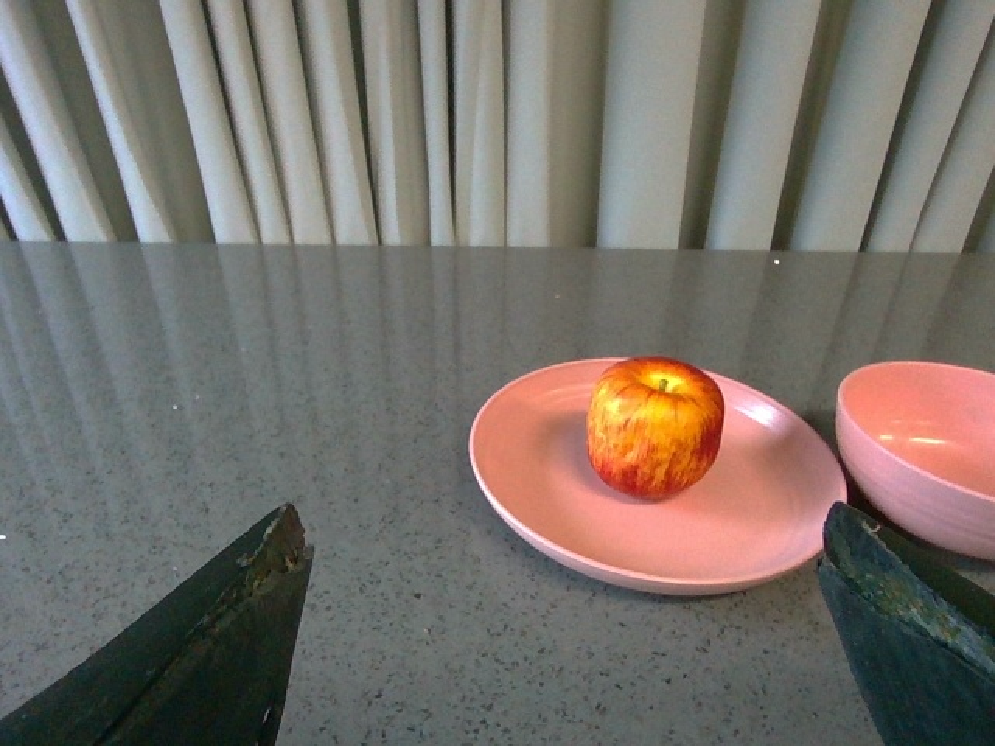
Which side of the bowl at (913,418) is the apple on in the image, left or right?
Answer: left
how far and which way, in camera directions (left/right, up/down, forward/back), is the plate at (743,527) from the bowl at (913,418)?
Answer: left by 0.123m / down by 0.051m / back by 0.055m
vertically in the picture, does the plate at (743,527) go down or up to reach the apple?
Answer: up
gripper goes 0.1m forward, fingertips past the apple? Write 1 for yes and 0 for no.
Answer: 0
